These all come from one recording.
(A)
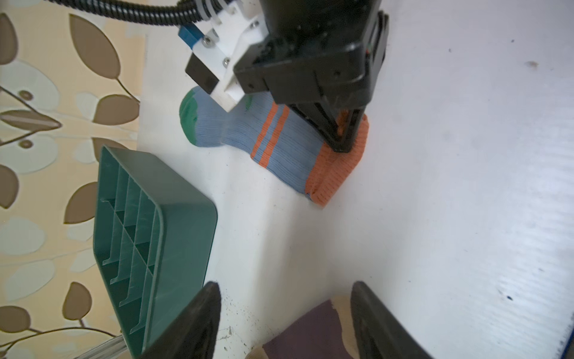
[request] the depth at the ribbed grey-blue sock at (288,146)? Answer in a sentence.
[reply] Measured from the camera, the ribbed grey-blue sock at (288,146) is 9 in away.
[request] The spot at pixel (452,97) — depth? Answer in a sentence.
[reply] The spot at pixel (452,97) is at a depth of 6 in.
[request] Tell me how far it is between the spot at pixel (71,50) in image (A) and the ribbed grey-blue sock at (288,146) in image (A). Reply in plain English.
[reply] Straight-line distance, the spot at pixel (71,50) in image (A) to the ribbed grey-blue sock at (288,146) in image (A): 21 in.
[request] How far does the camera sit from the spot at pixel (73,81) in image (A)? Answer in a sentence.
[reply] The spot at pixel (73,81) in image (A) is at a depth of 17 in.
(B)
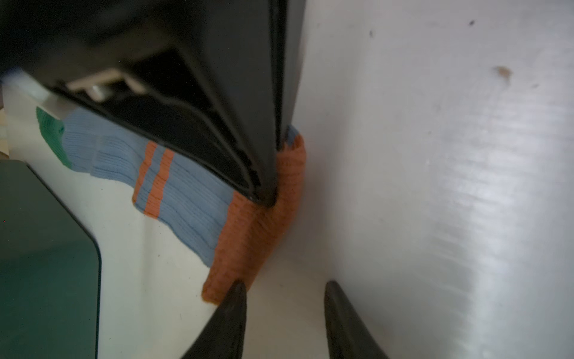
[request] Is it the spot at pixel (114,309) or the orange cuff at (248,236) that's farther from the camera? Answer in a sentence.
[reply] Of the spot at pixel (114,309) and the orange cuff at (248,236), the camera is farther from the spot at pixel (114,309).
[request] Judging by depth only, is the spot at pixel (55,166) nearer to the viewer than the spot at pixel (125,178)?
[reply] Nope
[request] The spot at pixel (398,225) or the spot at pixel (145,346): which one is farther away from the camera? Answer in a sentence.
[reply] Between the spot at pixel (398,225) and the spot at pixel (145,346), the one lying at greater depth is the spot at pixel (145,346).
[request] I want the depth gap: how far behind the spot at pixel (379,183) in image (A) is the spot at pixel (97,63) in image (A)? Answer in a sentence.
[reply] The extra depth of the spot at pixel (97,63) in image (A) over the spot at pixel (379,183) in image (A) is 11 in.
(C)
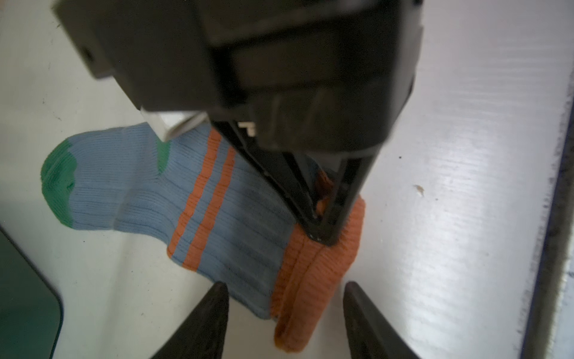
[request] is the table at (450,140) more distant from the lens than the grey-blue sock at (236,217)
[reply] Nope
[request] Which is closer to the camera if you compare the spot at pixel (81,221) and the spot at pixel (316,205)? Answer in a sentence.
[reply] Of the spot at pixel (81,221) and the spot at pixel (316,205), the camera is closer to the spot at pixel (316,205).
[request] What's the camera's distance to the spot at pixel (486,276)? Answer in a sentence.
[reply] Relative to the camera, the spot at pixel (486,276) sits at a depth of 4 in.
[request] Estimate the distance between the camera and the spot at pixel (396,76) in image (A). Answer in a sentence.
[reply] The spot at pixel (396,76) in image (A) is at a depth of 6 in.
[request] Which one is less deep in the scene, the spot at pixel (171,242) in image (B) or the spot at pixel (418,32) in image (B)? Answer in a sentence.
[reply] Between the spot at pixel (171,242) in image (B) and the spot at pixel (418,32) in image (B), the one more in the foreground is the spot at pixel (418,32) in image (B).
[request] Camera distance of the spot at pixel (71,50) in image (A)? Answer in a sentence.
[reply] The spot at pixel (71,50) in image (A) appears at a camera distance of 17 in.
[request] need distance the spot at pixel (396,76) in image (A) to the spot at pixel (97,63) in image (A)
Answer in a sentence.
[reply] The segment joining the spot at pixel (396,76) in image (A) and the spot at pixel (97,63) in image (A) has a length of 24 in.
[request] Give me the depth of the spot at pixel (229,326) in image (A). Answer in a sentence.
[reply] The spot at pixel (229,326) in image (A) is at a depth of 11 in.
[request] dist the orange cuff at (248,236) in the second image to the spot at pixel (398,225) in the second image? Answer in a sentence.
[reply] The real-world distance between the orange cuff at (248,236) in the second image and the spot at pixel (398,225) in the second image is approximately 3 in.
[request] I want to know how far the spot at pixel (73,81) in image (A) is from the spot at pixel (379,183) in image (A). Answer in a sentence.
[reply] distance from the spot at pixel (73,81) in image (A) to the spot at pixel (379,183) in image (A) is roughly 25 in
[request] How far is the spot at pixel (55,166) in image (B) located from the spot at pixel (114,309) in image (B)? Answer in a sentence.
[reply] In the real scene, the spot at pixel (55,166) in image (B) and the spot at pixel (114,309) in image (B) are separated by 8 in, point to point.
